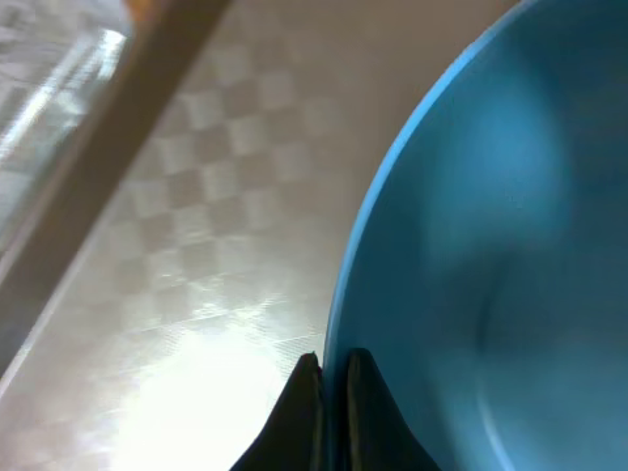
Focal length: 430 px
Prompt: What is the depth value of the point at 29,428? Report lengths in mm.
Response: 151

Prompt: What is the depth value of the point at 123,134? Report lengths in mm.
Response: 146

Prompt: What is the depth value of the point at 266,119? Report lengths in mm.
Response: 142

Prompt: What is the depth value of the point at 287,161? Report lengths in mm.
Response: 141

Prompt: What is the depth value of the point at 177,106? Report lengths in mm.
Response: 147

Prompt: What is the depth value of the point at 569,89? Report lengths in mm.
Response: 100

